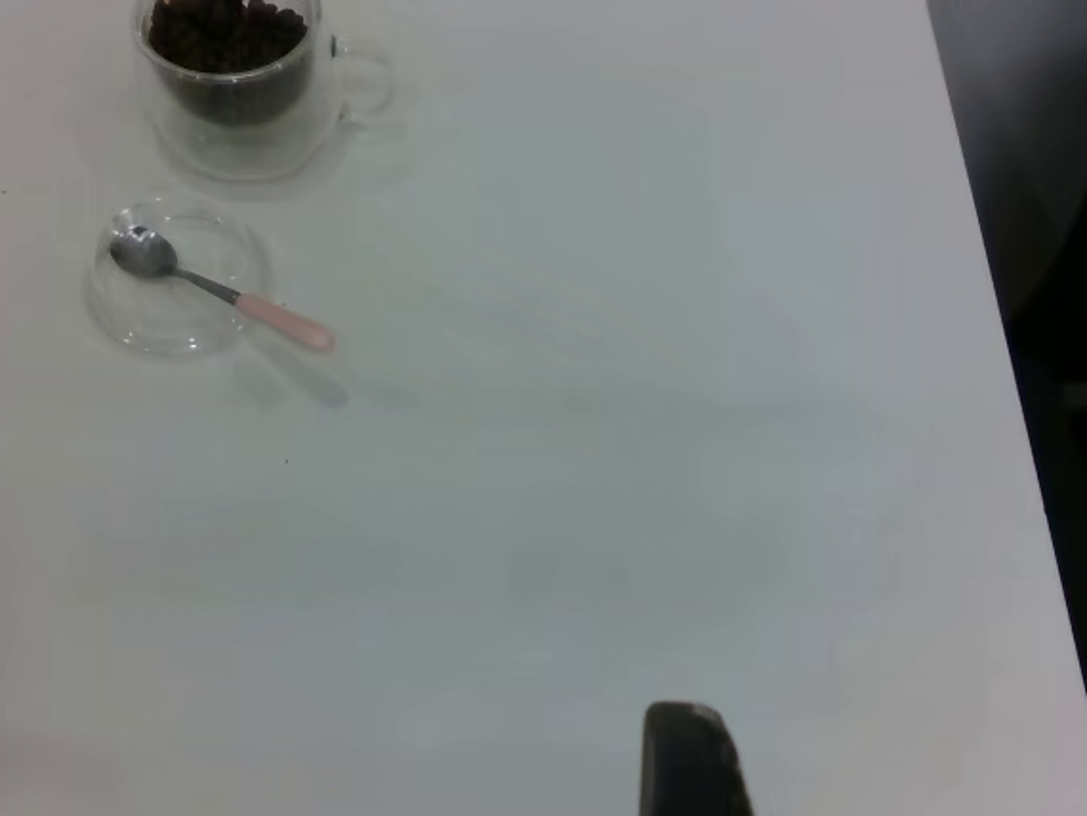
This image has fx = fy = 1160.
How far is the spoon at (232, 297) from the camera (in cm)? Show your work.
True size ~ 11.9 cm
Edge pixels: (113, 238), (332, 347)
Apparent size = sqrt((332 - 113)**2 + (347 - 238)**2) = 245 px
Distance = focal length * true size / apparent size = 1160 * 11.9 / 245 = 56.3 cm
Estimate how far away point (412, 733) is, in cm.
45.4
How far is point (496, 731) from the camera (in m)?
0.456
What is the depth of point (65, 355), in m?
0.527
